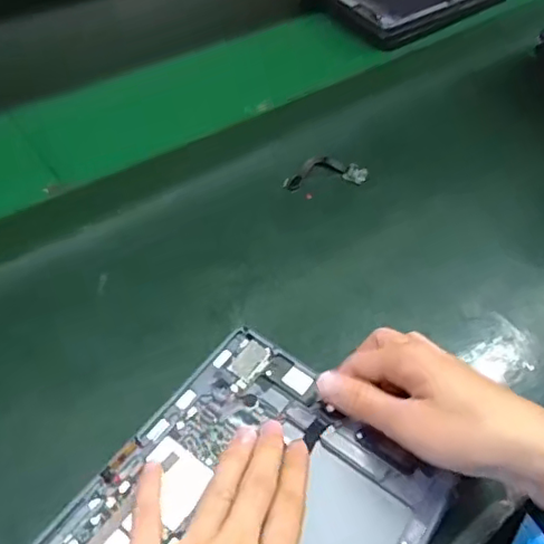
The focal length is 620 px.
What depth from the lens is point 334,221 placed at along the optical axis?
0.534 m

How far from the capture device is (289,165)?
1.856ft

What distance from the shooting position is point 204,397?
0.396 metres

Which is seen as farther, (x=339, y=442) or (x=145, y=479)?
(x=339, y=442)

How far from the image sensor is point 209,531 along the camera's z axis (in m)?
0.312

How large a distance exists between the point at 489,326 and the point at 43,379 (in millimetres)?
332

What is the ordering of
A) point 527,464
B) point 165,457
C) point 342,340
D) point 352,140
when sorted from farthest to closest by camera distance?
point 352,140 > point 342,340 > point 165,457 > point 527,464

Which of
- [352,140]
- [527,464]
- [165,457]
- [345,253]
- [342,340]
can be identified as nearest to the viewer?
[527,464]

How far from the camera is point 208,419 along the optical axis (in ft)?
1.268

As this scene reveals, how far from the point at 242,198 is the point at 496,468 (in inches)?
11.60

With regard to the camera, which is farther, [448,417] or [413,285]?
[413,285]

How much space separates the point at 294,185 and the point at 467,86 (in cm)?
25.9

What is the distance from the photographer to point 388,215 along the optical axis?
1.809 ft

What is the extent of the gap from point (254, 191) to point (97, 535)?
0.982 feet

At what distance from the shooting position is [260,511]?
325 millimetres

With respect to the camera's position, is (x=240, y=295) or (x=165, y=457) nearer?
(x=165, y=457)

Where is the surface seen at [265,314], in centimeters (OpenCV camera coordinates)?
(-0.5, 3.2, 47.2)

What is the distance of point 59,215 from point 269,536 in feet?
0.993

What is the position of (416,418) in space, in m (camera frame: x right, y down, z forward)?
(0.082, 0.083, 0.357)

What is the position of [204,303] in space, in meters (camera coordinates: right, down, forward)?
(-0.051, 0.024, 0.473)

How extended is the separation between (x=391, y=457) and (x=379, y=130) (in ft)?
1.148

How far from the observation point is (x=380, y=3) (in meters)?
0.733

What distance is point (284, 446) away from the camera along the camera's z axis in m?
0.377
